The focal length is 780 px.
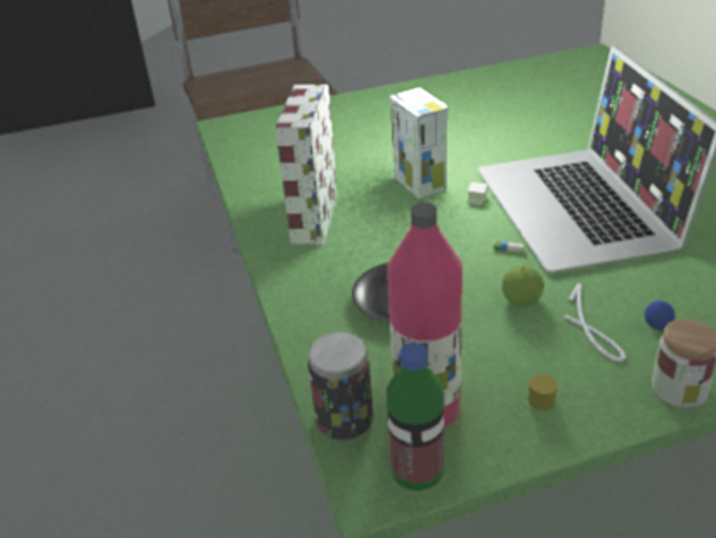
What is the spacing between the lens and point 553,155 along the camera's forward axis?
156.1 cm

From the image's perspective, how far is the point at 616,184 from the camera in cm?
143.5

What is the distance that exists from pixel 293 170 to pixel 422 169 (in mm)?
270

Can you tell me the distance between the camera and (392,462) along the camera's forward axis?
940mm

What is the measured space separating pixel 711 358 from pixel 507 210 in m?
0.50

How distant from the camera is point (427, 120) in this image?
137.4cm

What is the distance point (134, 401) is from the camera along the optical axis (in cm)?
205.9

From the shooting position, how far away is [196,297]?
2.39 metres

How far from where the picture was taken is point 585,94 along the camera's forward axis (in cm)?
177.6

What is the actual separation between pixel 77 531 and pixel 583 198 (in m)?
1.29

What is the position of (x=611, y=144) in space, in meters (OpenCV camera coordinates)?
(0.477, -0.234, 1.456)

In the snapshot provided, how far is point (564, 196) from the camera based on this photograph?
141.2 centimetres

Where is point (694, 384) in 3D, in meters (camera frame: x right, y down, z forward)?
(0.423, 0.144, 0.985)

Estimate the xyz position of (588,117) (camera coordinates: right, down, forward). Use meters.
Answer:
(0.504, -0.332, 1.685)

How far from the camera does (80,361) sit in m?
2.19

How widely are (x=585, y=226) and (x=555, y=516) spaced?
71.1 cm
